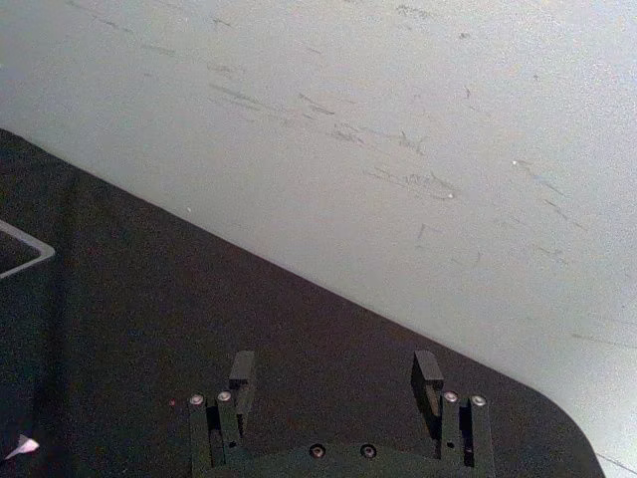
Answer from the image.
Q1. Checking: how far is the spot at pixel (304, 199) from my camera right now? Report lengths in cm. A rough figure will do.
A1. 42 centimetres

Q2. What's the distance to the spot at pixel (254, 159) from the camera position? Report lengths in cm. A rough figure will do.
A2. 42 centimetres

Q3. What's the camera depth reading for the spot at pixel (412, 51)? Report lengths in cm. A rough figure will do.
A3. 35 centimetres

Q4. How far does the camera sit from the spot at pixel (515, 102)? Report lengths in cm. A rough figure will do.
A4. 34 centimetres

Q5. How far into the scene is the spot at pixel (595, 432), counting from the camera? Report lengths in cm. A rough figure will do.
A5. 43 centimetres

